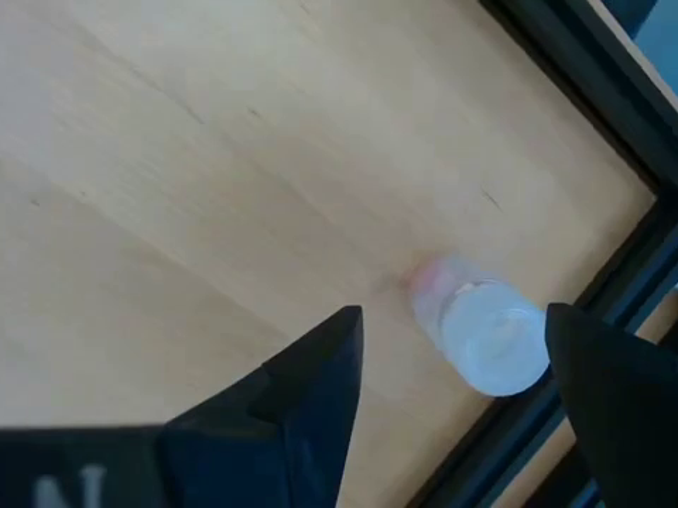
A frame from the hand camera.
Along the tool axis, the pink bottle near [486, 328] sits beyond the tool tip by 2.6 cm.
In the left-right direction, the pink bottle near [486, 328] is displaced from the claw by 1.3 cm to the right.
